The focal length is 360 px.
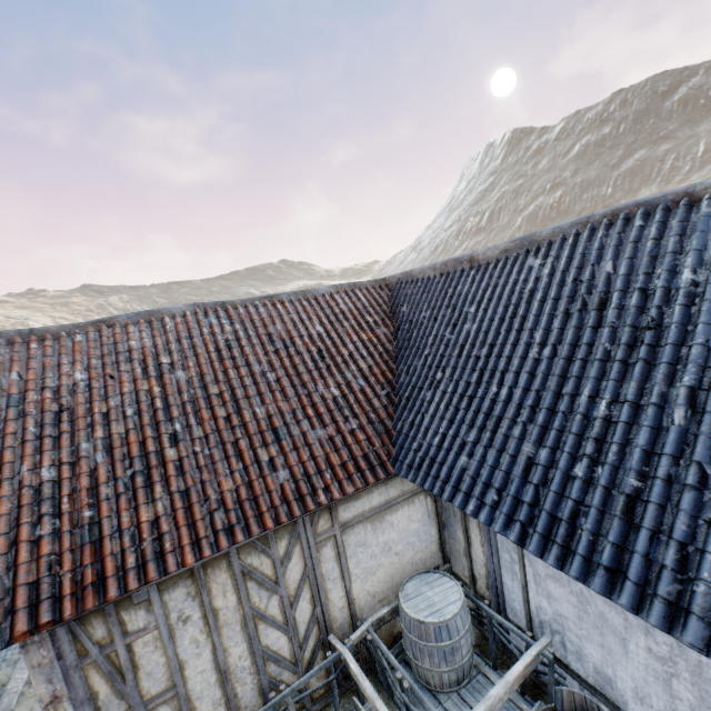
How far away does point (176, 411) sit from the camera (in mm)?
5234

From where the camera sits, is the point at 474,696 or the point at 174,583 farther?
the point at 474,696

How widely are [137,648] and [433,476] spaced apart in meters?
3.92

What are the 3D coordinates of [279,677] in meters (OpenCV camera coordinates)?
(-1.02, 4.31, 4.77)

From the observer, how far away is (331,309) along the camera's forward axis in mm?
7570

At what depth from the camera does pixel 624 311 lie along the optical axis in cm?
369

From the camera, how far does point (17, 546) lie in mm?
3822

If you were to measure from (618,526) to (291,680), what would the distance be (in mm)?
4714

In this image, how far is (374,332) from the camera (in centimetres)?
732

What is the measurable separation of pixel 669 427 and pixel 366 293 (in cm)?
603

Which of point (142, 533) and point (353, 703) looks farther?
point (353, 703)

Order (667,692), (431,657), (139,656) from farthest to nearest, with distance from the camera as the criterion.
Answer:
(431,657), (139,656), (667,692)

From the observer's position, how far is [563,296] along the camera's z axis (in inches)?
172

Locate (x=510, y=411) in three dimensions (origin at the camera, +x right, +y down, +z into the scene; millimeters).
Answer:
(1834, 664, 4207)

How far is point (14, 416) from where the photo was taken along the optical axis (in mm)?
4719

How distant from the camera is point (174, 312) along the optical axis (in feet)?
21.4

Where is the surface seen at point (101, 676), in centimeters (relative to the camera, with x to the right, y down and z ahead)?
(-273, 345, 383)

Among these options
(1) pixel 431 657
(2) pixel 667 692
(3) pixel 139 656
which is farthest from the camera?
(1) pixel 431 657

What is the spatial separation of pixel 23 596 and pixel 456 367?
18.5 feet

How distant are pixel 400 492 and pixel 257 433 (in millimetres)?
2404

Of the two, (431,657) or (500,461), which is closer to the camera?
(500,461)

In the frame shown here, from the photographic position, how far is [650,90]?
74625 mm

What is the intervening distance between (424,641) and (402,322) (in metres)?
5.20
